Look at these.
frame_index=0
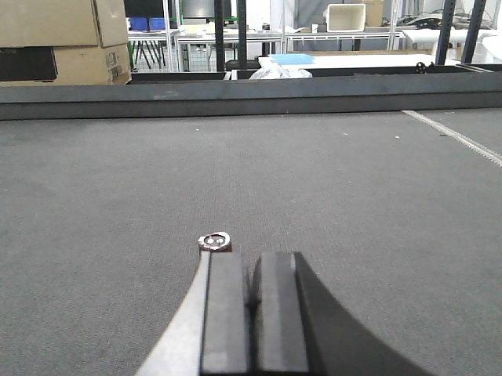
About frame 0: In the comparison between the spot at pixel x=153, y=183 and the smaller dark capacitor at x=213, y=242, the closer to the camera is the smaller dark capacitor at x=213, y=242.
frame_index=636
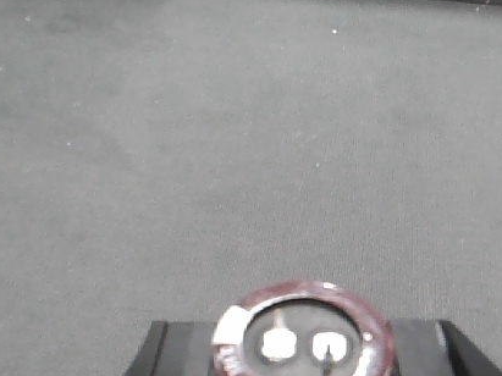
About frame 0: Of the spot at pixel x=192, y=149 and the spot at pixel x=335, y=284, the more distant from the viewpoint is the spot at pixel x=192, y=149.
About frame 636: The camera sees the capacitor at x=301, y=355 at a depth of 9.7 cm.
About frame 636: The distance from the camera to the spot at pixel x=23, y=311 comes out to 51.3 cm.
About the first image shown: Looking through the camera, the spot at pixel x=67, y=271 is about 40.0 cm away.
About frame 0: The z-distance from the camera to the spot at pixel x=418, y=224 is 46.8 cm.
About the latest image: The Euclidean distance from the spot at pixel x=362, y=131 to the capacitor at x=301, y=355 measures 60.6 cm.
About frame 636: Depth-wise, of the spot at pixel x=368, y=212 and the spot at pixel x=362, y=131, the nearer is the spot at pixel x=368, y=212.
